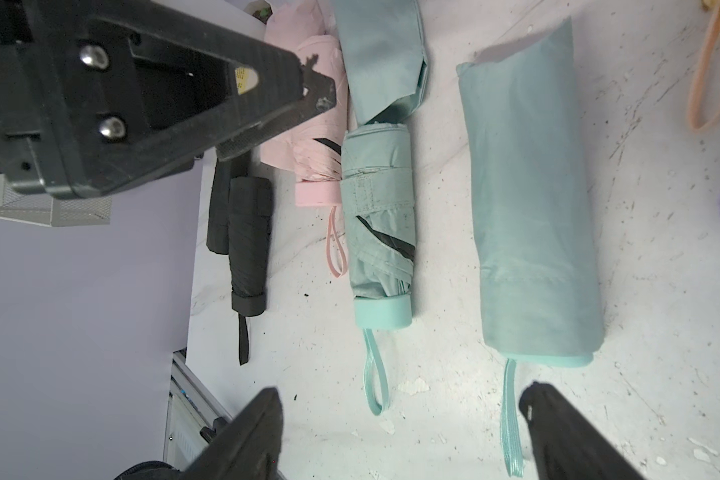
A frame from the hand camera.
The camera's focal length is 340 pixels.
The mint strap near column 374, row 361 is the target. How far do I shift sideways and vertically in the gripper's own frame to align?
left 2.9 centimeters; down 16.4 centimeters
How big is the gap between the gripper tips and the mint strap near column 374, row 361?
23.1 centimeters
